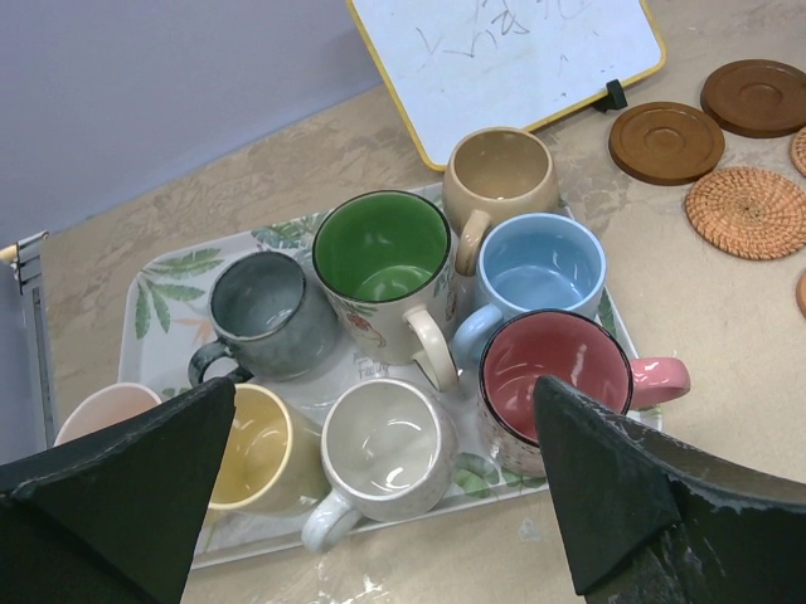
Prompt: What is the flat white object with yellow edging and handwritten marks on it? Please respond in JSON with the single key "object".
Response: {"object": "whiteboard"}

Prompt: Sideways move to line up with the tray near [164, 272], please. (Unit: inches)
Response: Left by 9.8 in

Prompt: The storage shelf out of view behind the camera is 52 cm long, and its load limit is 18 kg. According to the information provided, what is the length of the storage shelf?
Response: 52 cm

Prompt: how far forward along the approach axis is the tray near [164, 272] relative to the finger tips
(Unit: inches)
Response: 11.6 in

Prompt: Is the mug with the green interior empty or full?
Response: It is empty.

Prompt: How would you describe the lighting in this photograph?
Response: The scene is evenly and adequately lit, with small reflections visible on the glossy surfaces.

